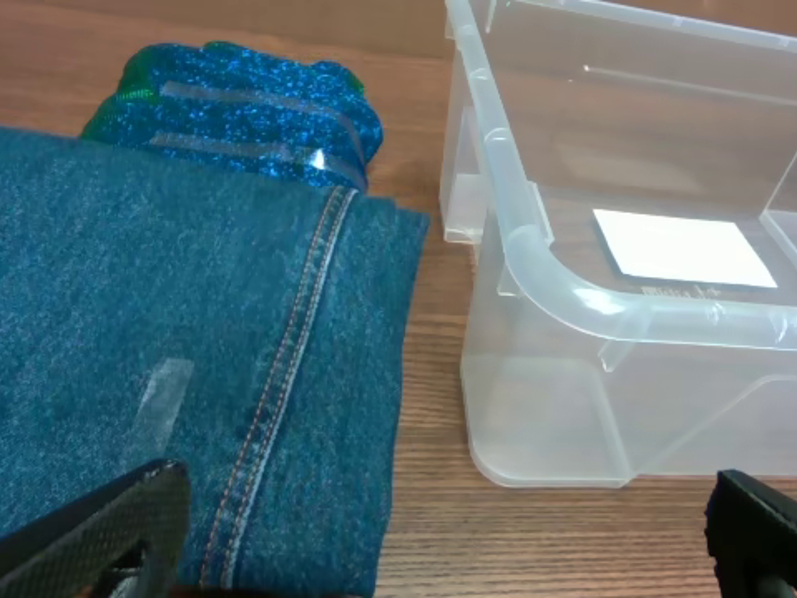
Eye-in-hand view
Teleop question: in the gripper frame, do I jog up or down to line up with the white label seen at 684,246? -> down
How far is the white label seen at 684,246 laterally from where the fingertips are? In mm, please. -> right by 175 mm
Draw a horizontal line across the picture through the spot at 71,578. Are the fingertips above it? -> yes
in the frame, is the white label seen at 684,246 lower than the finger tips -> no
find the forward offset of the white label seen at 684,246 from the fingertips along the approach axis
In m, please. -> 0.304 m
